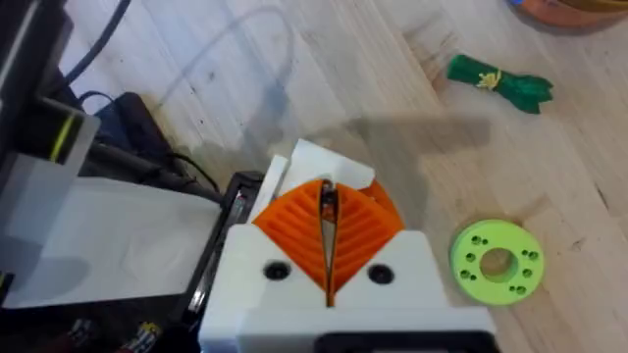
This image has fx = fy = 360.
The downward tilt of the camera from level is 79°.
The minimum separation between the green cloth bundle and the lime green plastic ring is 11.0 centimetres.
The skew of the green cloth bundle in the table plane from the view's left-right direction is 16°.
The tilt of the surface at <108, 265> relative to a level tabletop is 61°.
